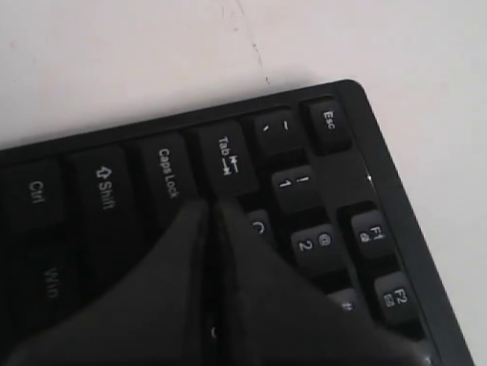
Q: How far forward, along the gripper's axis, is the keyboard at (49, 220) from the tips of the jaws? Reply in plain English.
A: The fingertips would come level with the keyboard at (49, 220) after a forward move of 1.4 cm.
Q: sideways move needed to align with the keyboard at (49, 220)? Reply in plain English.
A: For the fingers to line up with the keyboard at (49, 220), the hand should shift 4.4 cm to the left.
